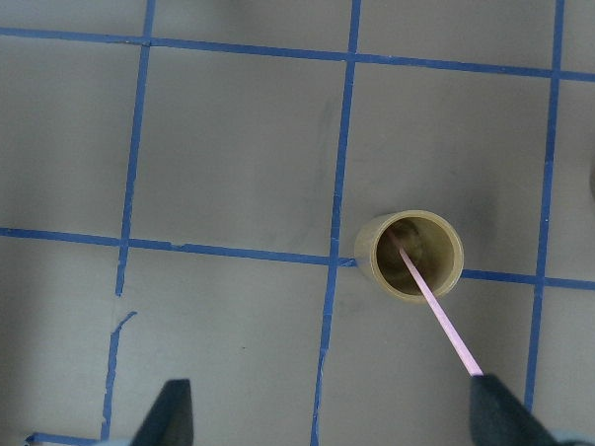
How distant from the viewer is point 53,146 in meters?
0.542

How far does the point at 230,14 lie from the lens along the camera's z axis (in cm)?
53.7

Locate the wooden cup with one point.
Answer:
[413,255]

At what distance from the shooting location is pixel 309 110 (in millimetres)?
534

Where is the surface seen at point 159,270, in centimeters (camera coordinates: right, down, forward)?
(-16.3, 5.6, 53.8)

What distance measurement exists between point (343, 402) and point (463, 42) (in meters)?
0.442

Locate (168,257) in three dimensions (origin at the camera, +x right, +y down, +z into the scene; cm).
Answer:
(-15.2, 4.0, 53.8)

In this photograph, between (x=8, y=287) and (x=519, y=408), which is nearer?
(x=519, y=408)

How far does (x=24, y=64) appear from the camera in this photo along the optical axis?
1.780 feet

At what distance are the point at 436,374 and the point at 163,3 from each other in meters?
0.542

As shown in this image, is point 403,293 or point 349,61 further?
point 349,61

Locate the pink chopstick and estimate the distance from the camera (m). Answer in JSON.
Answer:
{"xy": [440, 315], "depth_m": 0.377}

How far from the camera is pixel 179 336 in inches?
21.14

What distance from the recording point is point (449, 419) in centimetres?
52.9

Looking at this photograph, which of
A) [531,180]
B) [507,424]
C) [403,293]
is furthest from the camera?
[531,180]

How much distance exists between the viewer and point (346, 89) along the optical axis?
533mm

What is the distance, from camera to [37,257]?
1.778ft

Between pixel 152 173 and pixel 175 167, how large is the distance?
28mm

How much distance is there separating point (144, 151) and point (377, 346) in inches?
14.05
